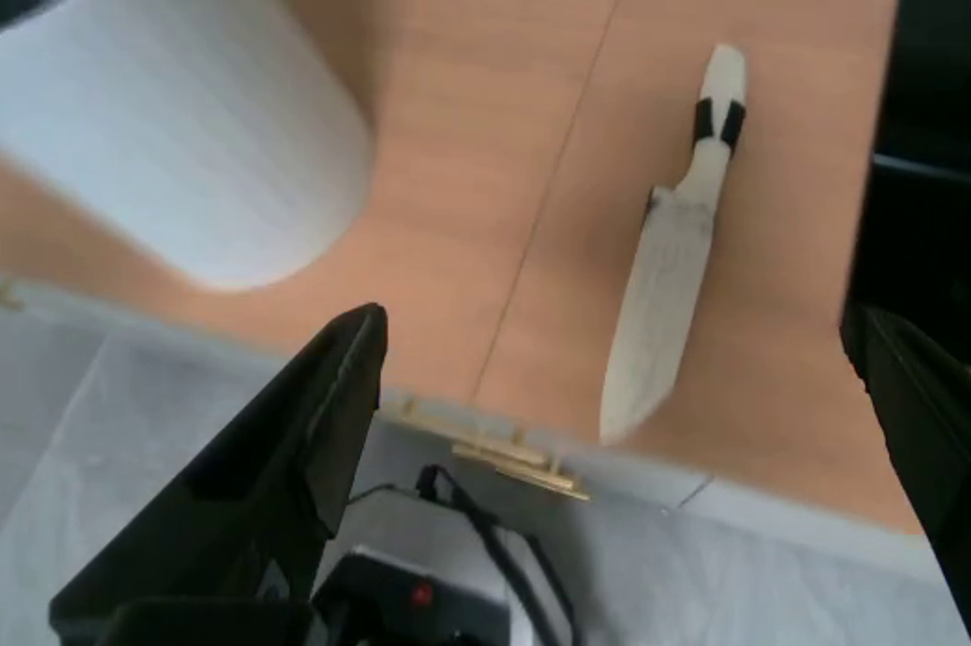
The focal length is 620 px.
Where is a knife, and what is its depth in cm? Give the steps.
Position in the image: (671, 279)
Opposite edges: (640, 237), (708, 255)
Size in the image = √((708 − 640)² + (255 − 237)²) = 70 px
Real size ≈ 4.3 cm
Distance from the camera = focal length × real size / size in the image = 620 × 4.3 / 70 = 38.1 cm
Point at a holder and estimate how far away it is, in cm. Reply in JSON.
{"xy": [188, 151], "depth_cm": 28.8}
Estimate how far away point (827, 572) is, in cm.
103.1
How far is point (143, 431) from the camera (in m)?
1.276
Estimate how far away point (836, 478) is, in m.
0.338
